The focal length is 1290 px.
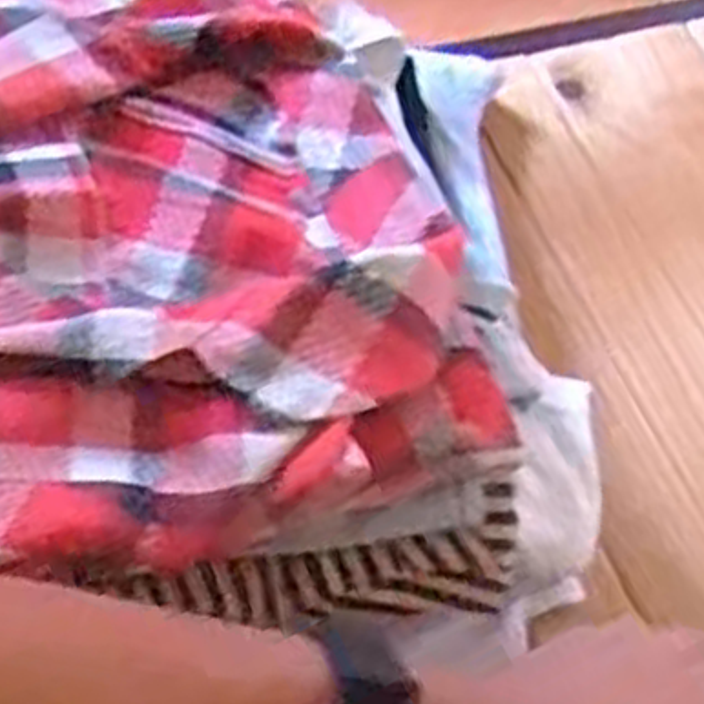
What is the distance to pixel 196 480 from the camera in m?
0.43

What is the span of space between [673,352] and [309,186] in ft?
0.70

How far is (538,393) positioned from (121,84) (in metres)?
0.22

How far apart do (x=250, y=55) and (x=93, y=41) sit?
69 millimetres

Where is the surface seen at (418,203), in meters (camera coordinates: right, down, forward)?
(0.025, -0.057, 0.506)

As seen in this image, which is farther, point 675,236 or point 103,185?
point 675,236

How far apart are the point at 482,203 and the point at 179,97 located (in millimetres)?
165

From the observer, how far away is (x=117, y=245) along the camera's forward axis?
1.640 ft

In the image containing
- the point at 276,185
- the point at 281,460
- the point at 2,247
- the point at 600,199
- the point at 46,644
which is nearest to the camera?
the point at 46,644

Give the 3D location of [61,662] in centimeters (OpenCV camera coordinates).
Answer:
(-6.9, 7.4, 30.1)

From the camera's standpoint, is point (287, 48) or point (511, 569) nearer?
point (511, 569)

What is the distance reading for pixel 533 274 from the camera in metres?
0.64

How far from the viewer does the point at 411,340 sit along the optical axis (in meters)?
0.45

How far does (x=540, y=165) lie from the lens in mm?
700

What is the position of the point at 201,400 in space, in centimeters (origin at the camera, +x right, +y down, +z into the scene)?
(-5.1, 1.7, 43.9)

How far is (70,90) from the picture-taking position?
539 millimetres

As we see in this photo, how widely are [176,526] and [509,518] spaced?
0.13 meters

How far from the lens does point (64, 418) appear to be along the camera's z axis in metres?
0.44

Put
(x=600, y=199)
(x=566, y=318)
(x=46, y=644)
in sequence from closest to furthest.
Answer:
(x=46, y=644), (x=566, y=318), (x=600, y=199)

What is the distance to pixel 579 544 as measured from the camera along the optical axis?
50.5 cm

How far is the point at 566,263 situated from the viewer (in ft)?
2.16

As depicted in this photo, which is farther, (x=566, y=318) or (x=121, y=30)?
(x=566, y=318)

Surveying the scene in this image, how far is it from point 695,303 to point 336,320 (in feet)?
0.94
